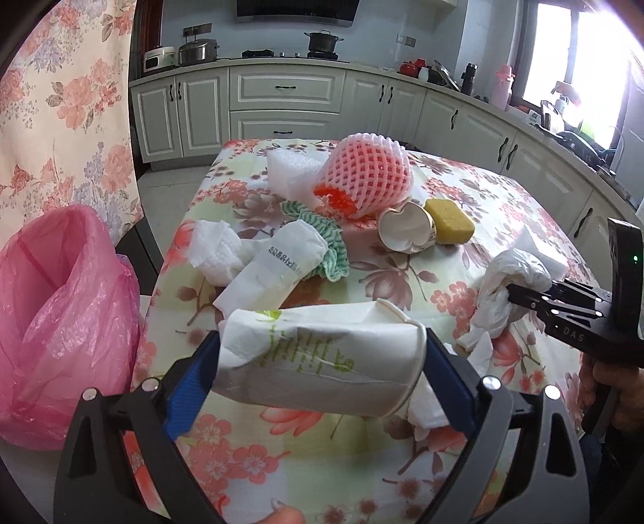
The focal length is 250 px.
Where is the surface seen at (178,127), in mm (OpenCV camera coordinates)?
(-996, -961, 1327)

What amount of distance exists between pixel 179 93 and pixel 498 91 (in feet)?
7.12

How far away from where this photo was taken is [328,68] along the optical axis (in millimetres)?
1192

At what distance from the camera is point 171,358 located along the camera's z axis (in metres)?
0.16

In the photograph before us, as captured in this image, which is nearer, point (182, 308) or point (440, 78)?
point (182, 308)

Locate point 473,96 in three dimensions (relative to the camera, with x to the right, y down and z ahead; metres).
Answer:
(1.156, -1.281, 1.279)

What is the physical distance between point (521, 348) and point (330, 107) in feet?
5.44

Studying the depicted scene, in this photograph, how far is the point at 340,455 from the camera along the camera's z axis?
0.417 ft

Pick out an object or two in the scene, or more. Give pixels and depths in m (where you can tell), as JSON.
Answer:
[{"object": "flat white packet", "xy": [274, 270], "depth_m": 0.172}, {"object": "crushed paper cup", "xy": [318, 355], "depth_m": 0.095}, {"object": "pink bag", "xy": [60, 323]}]

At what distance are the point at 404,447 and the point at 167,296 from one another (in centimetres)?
22.6

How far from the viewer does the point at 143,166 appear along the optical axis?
153.7 cm

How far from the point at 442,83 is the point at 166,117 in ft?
6.22

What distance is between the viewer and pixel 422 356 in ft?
0.31

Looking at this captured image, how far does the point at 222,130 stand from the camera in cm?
142.0

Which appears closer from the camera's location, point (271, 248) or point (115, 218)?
point (271, 248)

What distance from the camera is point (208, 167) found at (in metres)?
1.60

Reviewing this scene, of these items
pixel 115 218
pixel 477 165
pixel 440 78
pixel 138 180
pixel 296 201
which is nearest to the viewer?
pixel 296 201

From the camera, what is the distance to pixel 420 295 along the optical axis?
0.22 metres
